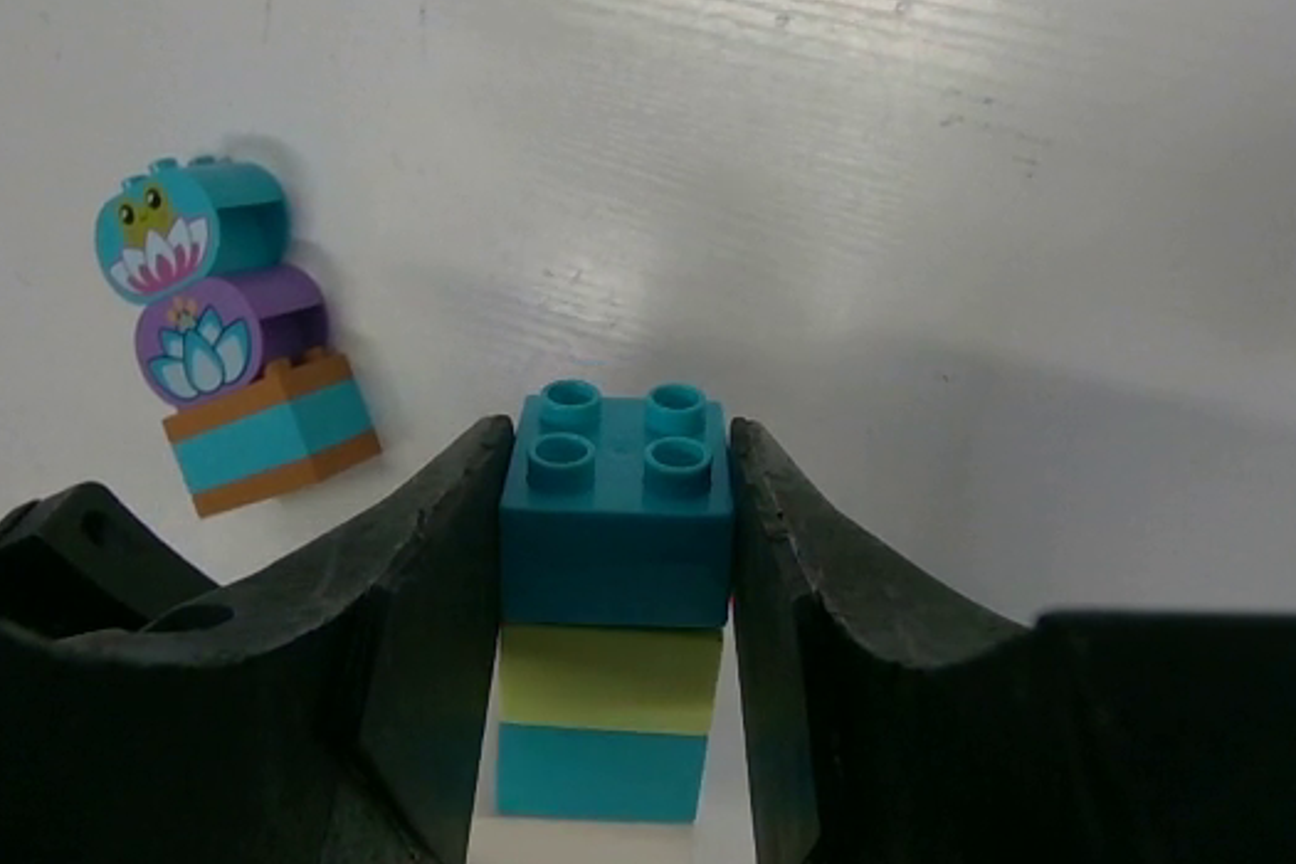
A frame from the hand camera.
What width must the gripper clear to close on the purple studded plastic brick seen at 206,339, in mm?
35 mm.
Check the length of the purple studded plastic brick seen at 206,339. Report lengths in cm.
6.9 cm.
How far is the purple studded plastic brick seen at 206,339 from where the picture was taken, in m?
0.321 m.
